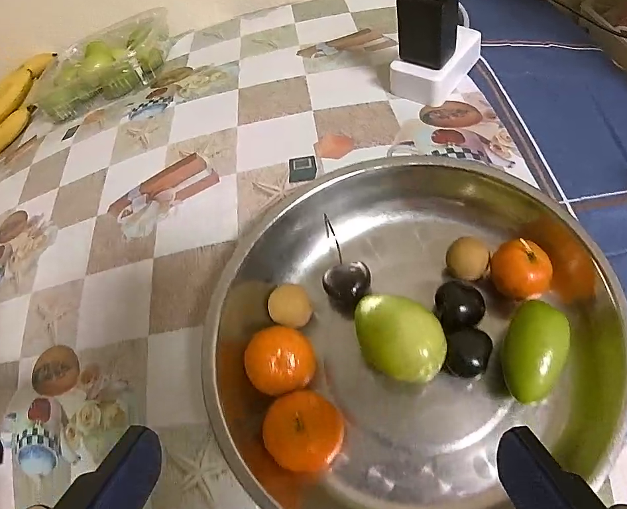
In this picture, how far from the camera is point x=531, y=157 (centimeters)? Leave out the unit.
28.1
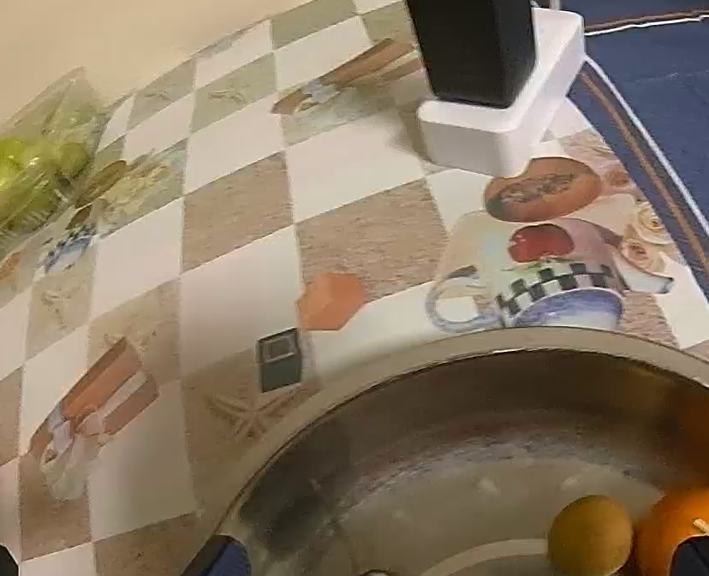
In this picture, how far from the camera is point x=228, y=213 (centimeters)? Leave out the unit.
28.0
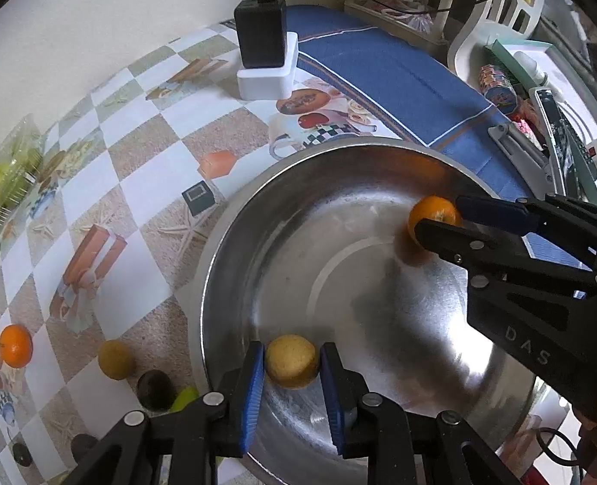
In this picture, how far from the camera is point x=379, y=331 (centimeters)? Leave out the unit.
15.1
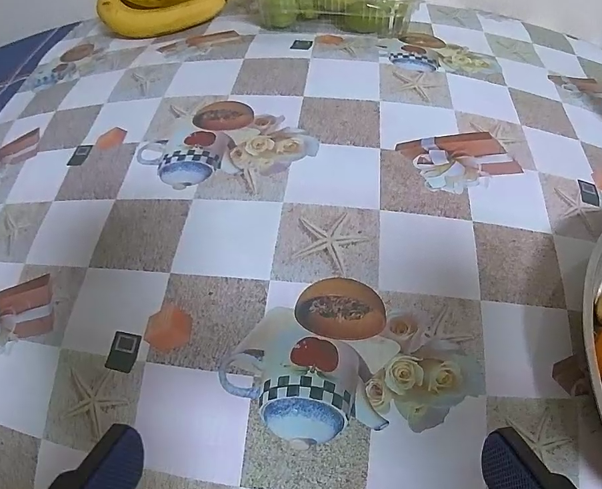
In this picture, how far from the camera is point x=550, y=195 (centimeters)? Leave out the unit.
28.6
